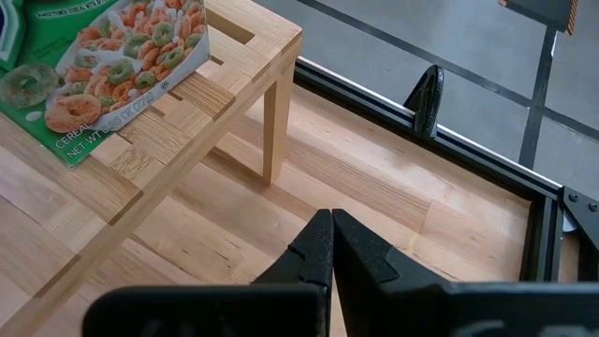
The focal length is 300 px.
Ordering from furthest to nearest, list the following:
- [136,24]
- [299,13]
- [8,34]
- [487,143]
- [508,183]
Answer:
1. [299,13]
2. [487,143]
3. [508,183]
4. [136,24]
5. [8,34]

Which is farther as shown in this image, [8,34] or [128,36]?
[128,36]

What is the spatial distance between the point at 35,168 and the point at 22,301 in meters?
0.045

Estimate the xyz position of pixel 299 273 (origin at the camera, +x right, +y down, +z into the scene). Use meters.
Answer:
(-0.002, 0.021, 0.062)

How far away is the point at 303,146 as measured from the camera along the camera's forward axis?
323 mm

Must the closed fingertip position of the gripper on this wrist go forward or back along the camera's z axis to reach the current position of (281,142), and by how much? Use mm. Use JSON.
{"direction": "forward", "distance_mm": 138}

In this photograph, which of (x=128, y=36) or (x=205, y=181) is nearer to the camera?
(x=128, y=36)

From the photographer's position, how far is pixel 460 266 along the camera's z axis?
286mm

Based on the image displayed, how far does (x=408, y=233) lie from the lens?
29.5 cm

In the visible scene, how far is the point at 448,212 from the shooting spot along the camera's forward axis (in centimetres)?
31.1

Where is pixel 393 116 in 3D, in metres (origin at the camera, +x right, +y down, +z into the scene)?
(0.097, -0.059, 0.337)

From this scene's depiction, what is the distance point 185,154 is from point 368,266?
0.293 ft

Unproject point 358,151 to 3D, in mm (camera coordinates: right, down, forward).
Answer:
(57, -20, 329)

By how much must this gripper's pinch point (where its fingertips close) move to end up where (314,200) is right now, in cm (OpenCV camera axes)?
(-0.2, 1.2, 18.8)

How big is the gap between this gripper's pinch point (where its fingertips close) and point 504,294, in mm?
76

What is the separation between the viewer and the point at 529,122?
1.551 metres

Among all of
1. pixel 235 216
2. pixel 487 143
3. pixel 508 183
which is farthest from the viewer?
pixel 487 143

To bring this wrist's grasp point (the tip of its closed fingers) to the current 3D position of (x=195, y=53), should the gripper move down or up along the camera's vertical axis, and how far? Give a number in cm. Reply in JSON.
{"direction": "up", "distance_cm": 6.7}

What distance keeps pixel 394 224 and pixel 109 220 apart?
0.250m

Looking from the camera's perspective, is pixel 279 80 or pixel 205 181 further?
pixel 205 181

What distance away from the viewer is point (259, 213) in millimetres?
283

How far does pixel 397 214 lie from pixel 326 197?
73 mm

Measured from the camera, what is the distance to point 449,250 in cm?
29.2

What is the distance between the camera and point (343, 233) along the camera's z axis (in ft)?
0.273

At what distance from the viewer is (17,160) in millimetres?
107

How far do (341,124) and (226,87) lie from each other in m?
0.219

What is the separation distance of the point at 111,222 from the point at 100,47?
0.187 feet
